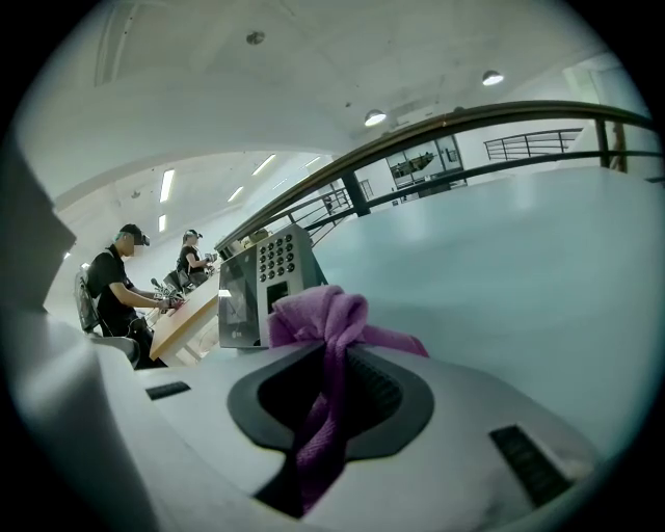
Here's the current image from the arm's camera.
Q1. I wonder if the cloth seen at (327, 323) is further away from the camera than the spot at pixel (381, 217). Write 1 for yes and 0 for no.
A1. 0

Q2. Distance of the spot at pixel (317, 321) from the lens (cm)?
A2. 10.7 cm

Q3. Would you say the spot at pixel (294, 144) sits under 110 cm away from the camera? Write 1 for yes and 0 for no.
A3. 0

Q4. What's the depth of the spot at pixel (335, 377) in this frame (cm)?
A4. 9.6 cm

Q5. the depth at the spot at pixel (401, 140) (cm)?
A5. 45.5 cm

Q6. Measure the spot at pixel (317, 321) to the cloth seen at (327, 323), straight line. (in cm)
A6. 0.8 cm

